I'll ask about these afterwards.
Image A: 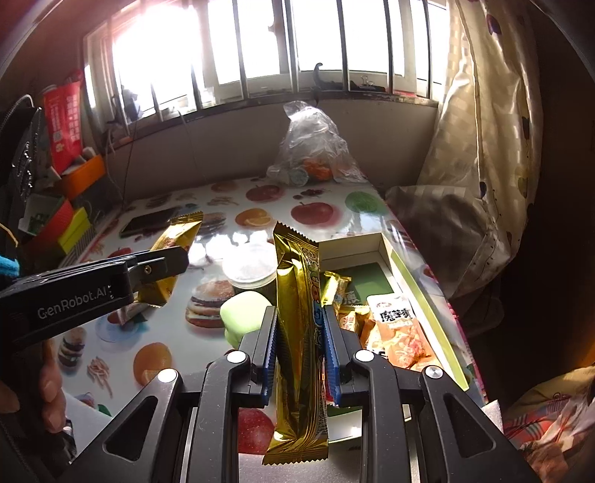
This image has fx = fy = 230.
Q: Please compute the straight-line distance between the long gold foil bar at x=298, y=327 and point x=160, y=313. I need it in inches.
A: 10.8in
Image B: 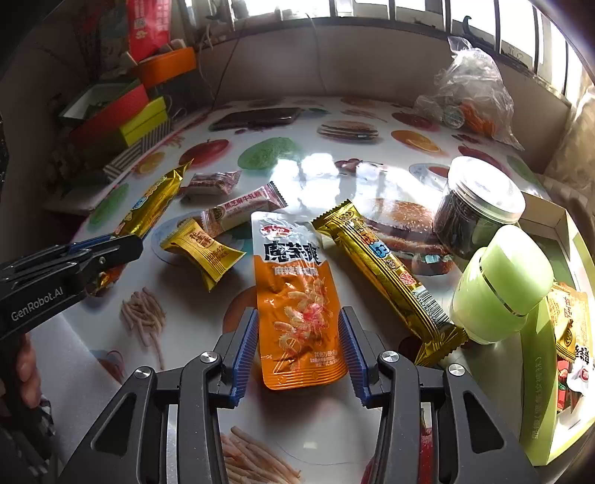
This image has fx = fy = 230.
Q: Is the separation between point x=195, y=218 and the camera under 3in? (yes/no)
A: No
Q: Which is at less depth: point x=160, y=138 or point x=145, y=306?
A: Point x=145, y=306
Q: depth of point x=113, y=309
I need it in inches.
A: 6.1in
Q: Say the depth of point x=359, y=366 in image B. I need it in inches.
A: 3.0in
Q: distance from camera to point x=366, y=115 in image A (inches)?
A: 22.4in
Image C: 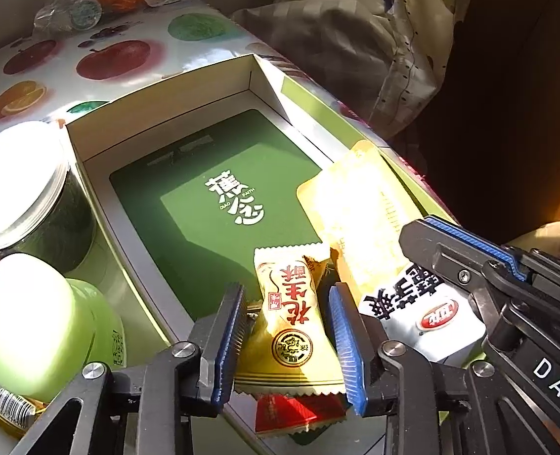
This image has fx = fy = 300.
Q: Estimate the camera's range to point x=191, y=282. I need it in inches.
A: 5.8in
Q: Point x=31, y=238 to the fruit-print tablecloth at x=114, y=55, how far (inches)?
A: 9.6in
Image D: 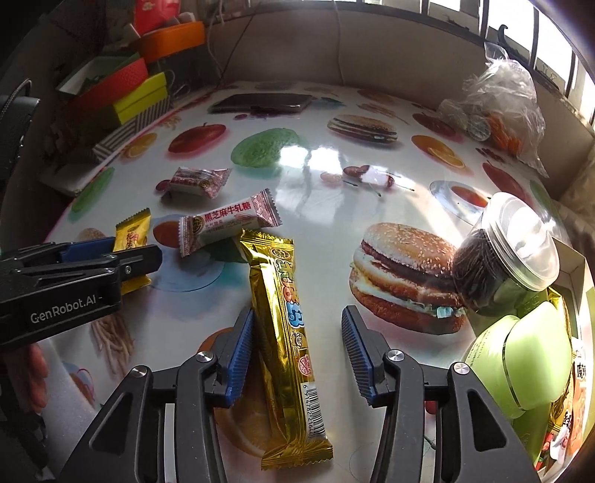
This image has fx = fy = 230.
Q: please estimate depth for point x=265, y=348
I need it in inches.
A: 4.0in
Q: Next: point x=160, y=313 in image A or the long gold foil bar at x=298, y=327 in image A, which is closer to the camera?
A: The long gold foil bar at x=298, y=327 in image A
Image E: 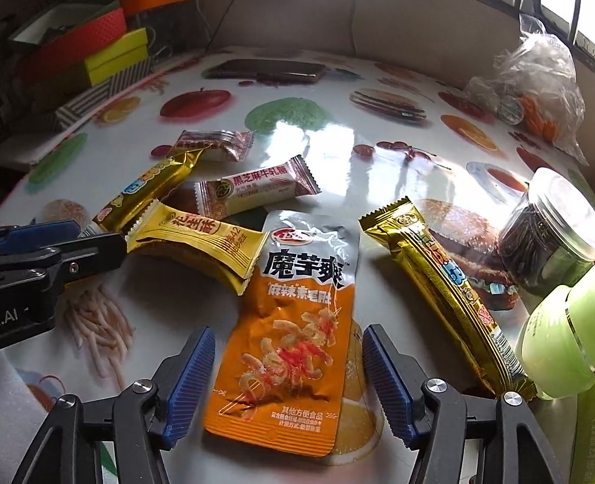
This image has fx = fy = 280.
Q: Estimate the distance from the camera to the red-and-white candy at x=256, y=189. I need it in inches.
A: 6.3in
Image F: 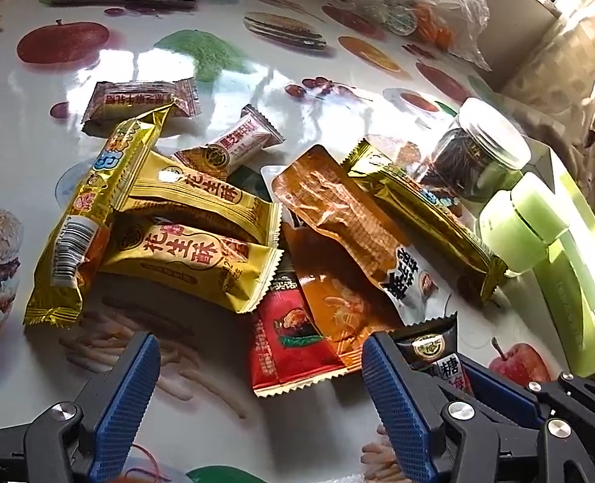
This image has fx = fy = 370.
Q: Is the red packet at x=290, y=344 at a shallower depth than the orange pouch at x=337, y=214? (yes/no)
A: Yes
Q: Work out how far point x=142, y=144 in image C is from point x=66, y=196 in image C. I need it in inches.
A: 3.2in
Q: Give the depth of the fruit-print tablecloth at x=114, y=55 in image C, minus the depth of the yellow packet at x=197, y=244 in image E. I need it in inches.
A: 4.8in
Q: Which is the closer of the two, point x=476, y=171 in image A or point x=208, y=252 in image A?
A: Point x=208, y=252 in image A
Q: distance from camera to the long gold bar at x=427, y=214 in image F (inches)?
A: 8.5in
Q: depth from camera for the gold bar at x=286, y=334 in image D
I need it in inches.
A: 4.0in
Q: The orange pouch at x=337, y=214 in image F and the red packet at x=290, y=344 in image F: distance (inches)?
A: 3.1in
